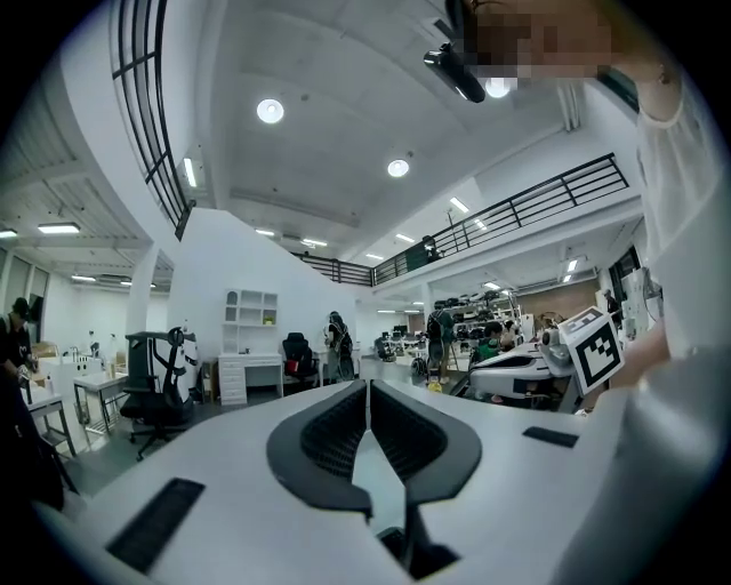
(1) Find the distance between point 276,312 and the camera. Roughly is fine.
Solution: 315 cm
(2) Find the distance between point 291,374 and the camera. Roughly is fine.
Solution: 275 cm
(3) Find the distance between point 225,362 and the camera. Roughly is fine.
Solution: 212 cm
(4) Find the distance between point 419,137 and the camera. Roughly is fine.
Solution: 345 cm
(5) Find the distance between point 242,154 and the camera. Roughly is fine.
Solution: 361 cm
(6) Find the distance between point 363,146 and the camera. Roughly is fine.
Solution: 384 cm
